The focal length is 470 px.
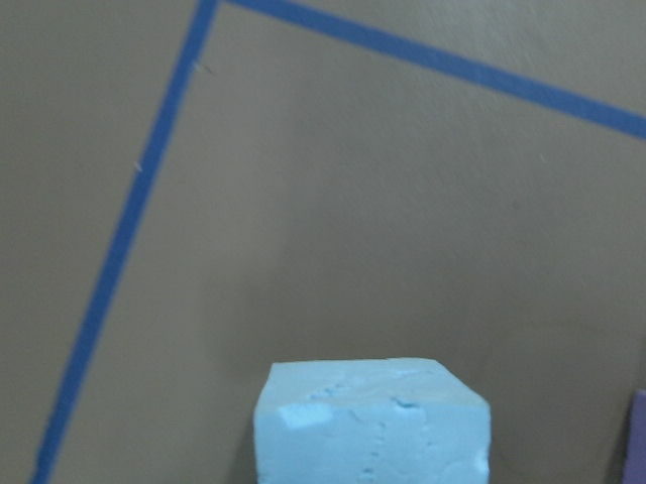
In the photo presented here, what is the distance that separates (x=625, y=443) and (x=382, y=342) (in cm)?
11.7

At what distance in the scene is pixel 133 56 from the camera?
0.224 m

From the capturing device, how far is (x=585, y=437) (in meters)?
0.208

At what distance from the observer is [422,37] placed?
0.221m

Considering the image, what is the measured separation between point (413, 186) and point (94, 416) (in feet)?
0.607

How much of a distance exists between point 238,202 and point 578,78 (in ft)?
0.554

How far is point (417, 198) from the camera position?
217mm

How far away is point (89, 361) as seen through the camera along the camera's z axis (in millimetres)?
220

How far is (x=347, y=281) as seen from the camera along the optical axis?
0.216m

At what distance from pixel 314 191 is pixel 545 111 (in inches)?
4.47

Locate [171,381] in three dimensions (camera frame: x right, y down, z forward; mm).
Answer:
(-71, 66, 217)

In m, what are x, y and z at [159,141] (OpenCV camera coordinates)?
(-0.078, -0.047, 0.222)

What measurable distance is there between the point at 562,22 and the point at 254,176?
163 millimetres

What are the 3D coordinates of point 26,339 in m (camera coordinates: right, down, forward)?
(-0.140, 0.047, 0.219)

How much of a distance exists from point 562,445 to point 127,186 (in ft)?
0.765

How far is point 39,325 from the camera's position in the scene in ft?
0.719

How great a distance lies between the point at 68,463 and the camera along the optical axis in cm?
21.9

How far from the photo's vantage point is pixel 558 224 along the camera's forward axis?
0.213 m
